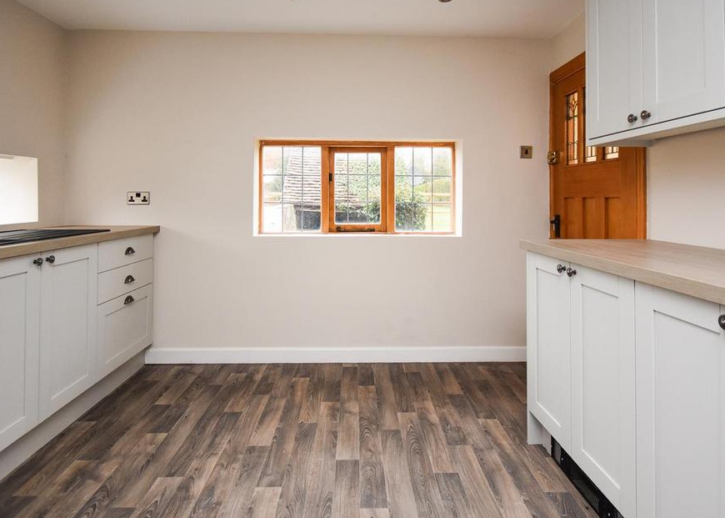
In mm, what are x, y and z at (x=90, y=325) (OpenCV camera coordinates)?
(-1469, 360, 2513)

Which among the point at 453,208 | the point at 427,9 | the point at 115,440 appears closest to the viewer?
the point at 115,440

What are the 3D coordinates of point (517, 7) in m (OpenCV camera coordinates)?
(0.93, -1.53, 2.96)

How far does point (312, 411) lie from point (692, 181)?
6.97ft

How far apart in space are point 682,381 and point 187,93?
10.8 feet

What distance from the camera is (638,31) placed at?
79.1 inches

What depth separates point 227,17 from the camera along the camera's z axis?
3081 mm

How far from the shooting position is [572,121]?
327cm

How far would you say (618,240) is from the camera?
7.58 feet

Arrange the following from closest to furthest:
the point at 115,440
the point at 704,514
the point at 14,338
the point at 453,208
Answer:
the point at 704,514 < the point at 14,338 < the point at 115,440 < the point at 453,208

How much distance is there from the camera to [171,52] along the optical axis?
3.33 m

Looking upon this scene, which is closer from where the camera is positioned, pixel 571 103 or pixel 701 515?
pixel 701 515

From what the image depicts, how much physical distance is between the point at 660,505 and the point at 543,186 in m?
2.57

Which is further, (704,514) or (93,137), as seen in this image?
(93,137)

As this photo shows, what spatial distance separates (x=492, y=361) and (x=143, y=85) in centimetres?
319

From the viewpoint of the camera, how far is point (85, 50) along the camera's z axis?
10.8 ft

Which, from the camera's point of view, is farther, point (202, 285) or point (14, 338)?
point (202, 285)

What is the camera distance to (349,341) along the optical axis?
3.51 meters

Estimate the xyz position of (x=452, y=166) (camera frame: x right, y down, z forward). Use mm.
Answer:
(678, -704, 3691)

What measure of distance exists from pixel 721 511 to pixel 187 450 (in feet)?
6.33

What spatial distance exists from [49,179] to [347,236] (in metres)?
2.07

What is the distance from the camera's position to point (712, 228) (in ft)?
6.67

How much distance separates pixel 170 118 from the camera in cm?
336
